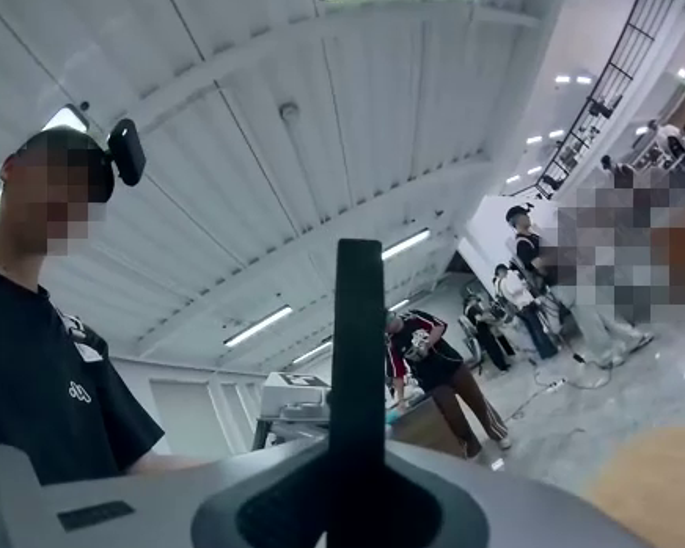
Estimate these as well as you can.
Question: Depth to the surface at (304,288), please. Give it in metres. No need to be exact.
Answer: Roughly 3.80 m.

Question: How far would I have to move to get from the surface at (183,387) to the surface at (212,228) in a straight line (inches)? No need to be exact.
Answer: approx 113 in

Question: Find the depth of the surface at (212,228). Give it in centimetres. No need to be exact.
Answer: Its depth is about 211 cm.

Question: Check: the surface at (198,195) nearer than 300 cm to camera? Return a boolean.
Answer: True

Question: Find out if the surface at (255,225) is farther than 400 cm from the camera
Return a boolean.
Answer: False

